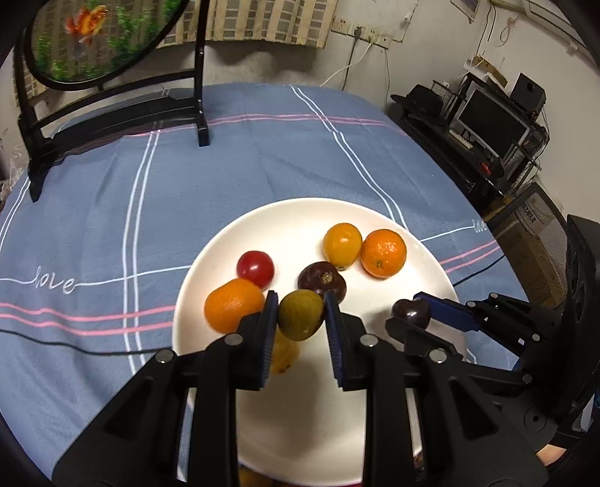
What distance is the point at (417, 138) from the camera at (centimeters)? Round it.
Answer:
Looks like 94 cm.
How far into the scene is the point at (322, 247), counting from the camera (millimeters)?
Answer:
Depth: 225 mm.
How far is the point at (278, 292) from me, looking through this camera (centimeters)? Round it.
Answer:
I'd estimate 19 cm.
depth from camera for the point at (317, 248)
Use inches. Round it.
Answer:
Somewhere near 9 in.
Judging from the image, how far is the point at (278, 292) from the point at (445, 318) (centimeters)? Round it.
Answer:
~14 cm
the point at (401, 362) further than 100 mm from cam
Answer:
Nope
